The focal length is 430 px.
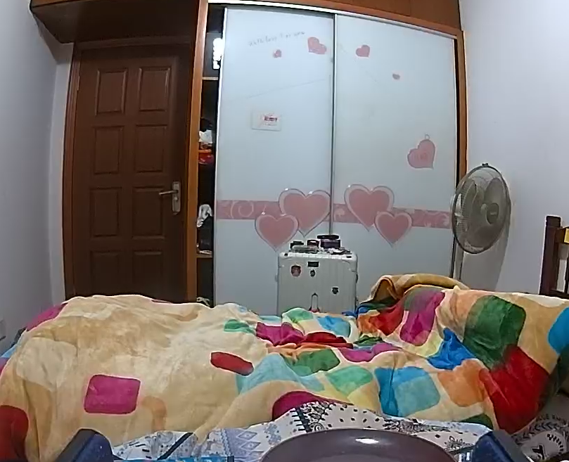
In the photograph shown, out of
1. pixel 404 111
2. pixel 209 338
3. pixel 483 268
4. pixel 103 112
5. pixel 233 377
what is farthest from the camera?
pixel 103 112

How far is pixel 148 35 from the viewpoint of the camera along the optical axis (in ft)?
8.599

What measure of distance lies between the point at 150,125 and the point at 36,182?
32.46 inches

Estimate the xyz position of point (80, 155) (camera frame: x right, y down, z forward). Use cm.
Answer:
(-135.0, -55.4, 264.8)

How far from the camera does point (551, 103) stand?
1.655 meters

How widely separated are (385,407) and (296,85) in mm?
1942

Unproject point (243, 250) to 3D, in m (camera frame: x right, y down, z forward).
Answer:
(-0.215, 0.100, 2.244)

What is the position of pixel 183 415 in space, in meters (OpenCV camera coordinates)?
(-0.155, 0.273, 0.595)

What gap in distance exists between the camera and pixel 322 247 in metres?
2.063

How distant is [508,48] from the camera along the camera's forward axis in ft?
6.356

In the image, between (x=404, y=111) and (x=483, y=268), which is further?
(x=404, y=111)

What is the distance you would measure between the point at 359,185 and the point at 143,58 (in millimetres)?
1690

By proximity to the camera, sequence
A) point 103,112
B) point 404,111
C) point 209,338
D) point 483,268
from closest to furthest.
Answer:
point 209,338
point 483,268
point 404,111
point 103,112

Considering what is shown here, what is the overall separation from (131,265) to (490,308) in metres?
2.362

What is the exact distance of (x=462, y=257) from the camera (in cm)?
220.4

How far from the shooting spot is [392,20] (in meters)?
2.300

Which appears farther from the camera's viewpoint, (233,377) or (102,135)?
(102,135)

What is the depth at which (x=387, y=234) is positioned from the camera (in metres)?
2.353

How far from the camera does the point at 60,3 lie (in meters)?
1.998

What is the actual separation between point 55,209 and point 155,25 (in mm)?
1366

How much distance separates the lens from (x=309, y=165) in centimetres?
229.2

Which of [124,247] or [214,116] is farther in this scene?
[124,247]

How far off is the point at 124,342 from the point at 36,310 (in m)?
1.973
